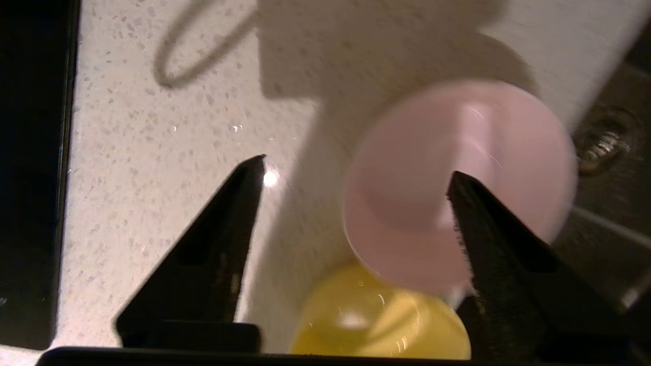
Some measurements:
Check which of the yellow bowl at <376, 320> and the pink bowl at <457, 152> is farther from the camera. The yellow bowl, it's more distant.
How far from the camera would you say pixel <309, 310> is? Around 24.8 centimeters.
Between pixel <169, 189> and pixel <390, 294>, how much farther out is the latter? Pixel <390, 294> sits 4.1 centimeters further back.
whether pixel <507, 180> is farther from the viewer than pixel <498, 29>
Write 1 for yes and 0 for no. 1
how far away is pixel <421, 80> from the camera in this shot Approximately 19.7 centimeters.
